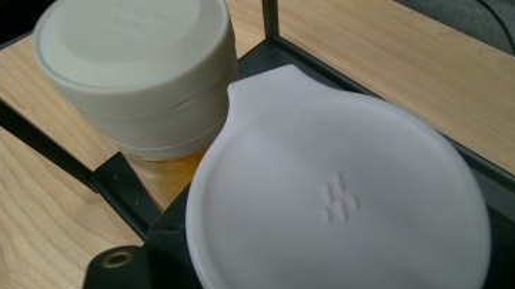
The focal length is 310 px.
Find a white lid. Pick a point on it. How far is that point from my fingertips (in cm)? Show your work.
Where the fingertips would meet: at (312, 188), depth ≈ 11.2 cm
White lid: at (133, 53), depth ≈ 8.3 cm
Forward = object depth - fingertip depth = 8.3 - 11.2 = -2.9 cm
Right of the fingertips ≈ -5.0 cm
Down from the fingertips ≈ -3.8 cm
Distance = √(forward² + right² + down²) = √((-2.9)² + (-5.0)² + (-3.8)²) = 6.9 cm
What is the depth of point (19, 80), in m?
0.29
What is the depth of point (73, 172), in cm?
20.5
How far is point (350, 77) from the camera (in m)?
0.29
